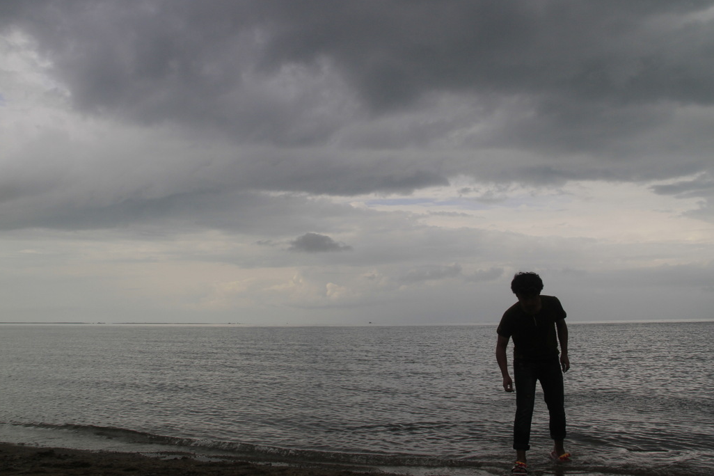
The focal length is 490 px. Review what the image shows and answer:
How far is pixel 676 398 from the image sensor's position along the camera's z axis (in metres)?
16.1

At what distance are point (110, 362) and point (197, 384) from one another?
17971 millimetres

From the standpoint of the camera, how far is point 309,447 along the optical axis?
10194mm

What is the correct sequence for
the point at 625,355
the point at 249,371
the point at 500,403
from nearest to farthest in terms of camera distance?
the point at 500,403 < the point at 249,371 < the point at 625,355

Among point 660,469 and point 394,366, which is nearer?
point 660,469

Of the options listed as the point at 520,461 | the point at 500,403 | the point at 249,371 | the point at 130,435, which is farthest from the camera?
the point at 249,371

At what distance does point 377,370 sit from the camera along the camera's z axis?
28607 mm

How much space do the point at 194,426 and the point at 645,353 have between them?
4476 centimetres

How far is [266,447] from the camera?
10.2 meters

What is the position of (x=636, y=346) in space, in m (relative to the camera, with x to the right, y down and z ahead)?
(32.85, 12.91, 56.74)

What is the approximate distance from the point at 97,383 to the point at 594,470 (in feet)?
72.0

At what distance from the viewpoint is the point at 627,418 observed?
12.4 metres

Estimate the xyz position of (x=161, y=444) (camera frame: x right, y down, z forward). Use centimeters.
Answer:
(-428, 454, 1095)

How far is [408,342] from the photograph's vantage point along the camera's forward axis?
77212mm

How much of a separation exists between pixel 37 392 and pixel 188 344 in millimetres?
54595

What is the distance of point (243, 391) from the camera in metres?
19.4

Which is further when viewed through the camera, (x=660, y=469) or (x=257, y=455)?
(x=257, y=455)

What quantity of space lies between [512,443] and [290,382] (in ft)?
46.5

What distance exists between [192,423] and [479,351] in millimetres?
41902

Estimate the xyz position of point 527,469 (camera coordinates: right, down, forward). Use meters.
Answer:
(2.66, 3.61, 7.57)

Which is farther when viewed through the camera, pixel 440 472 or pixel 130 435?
pixel 130 435

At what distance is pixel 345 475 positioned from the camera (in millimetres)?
7287

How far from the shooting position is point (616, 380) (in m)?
22.3
